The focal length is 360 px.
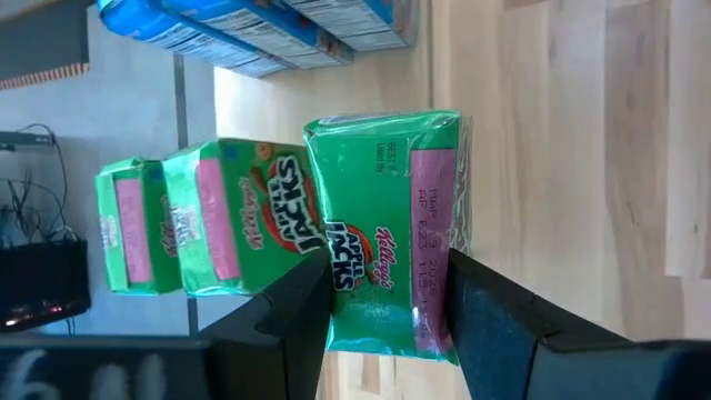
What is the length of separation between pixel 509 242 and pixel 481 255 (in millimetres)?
30

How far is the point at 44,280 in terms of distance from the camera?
208.7 cm

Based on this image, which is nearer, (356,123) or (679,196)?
(356,123)

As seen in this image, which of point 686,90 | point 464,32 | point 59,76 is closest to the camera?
point 686,90

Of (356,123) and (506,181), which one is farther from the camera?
(506,181)

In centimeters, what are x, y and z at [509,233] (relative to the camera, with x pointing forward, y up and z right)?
(35.8, -3.1, 15.1)

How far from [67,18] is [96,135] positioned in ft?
2.492

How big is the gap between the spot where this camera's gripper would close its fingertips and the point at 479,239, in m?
0.287

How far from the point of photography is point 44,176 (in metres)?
2.449

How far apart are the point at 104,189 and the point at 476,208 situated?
315 millimetres

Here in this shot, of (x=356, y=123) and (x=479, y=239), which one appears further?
(x=479, y=239)

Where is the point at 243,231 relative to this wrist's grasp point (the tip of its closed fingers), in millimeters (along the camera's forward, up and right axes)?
(58, 6, -63)

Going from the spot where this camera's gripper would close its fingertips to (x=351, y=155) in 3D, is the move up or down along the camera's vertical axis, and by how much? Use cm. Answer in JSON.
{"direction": "up", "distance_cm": 3.1}

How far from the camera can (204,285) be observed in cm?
16.6

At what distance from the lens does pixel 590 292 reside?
0.330 metres

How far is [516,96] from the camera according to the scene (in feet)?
1.138

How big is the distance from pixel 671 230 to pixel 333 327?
1.106 feet

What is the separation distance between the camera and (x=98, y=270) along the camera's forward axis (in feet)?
7.386

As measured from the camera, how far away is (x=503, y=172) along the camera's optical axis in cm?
35.7

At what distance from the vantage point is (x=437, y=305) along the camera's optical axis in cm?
9.5

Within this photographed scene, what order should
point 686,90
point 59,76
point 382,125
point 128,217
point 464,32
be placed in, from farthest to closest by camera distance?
1. point 59,76
2. point 464,32
3. point 686,90
4. point 128,217
5. point 382,125

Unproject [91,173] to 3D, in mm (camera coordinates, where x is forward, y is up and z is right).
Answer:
(2212, 181, -1653)

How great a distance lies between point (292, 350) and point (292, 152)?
0.523 ft

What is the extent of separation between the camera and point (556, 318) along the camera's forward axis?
64 mm

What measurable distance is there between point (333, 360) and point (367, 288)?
41.1cm

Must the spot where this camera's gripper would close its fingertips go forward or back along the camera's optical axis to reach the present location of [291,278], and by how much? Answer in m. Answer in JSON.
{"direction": "back", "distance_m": 0.028}

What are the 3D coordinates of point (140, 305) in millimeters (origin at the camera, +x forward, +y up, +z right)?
(2075, -593, -1263)
